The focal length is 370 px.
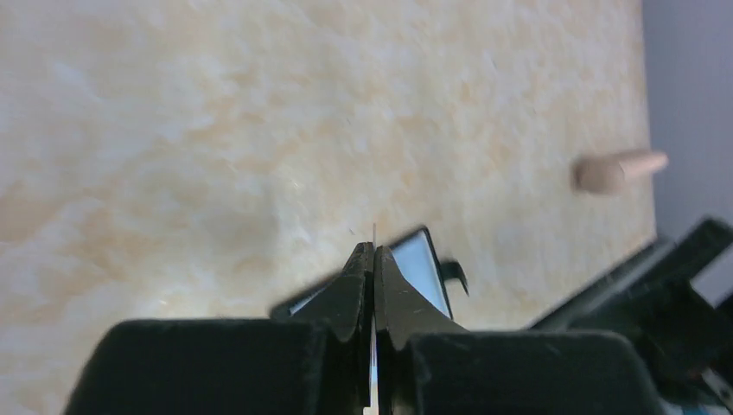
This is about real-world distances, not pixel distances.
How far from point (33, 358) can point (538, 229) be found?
1.499 ft

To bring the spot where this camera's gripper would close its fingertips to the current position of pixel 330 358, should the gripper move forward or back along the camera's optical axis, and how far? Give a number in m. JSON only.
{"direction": "back", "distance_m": 0.108}

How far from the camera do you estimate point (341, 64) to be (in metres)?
0.294

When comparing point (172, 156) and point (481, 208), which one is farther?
point (481, 208)

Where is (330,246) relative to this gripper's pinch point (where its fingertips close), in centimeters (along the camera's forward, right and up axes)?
(14.5, -3.3, -1.1)

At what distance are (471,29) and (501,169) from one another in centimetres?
14.6

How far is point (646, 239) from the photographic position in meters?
0.620

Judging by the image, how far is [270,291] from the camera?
0.268 meters

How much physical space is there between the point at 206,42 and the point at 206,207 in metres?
0.107

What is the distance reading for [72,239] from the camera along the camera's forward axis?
8.07 inches

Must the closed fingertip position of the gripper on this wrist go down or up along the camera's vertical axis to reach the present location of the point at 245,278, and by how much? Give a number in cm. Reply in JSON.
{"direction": "down", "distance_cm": 3.0}

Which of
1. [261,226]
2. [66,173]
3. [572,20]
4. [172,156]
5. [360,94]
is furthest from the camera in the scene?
[572,20]

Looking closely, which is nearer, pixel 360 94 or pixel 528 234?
pixel 360 94

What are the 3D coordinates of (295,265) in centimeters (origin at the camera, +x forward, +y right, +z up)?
(27.8, -5.8, -4.3)

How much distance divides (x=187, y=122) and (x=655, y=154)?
2.105 feet

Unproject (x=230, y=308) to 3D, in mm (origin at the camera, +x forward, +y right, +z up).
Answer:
(253, -97, -68)

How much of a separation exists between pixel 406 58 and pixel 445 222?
0.509 ft

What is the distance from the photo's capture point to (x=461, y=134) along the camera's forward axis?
36.8cm

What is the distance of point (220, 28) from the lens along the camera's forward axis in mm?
243

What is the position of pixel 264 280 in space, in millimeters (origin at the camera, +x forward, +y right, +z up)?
(266, -77, -52)

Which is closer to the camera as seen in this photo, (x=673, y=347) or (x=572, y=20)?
(x=673, y=347)

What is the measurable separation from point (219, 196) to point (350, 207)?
0.331 feet

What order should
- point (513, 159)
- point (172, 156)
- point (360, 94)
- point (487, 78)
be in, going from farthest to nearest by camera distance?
point (513, 159), point (487, 78), point (360, 94), point (172, 156)

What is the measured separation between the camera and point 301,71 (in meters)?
0.275

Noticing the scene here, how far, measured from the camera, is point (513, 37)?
0.408 m

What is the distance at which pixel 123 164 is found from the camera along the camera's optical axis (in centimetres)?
21.7

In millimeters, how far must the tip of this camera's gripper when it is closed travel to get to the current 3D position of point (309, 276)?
148
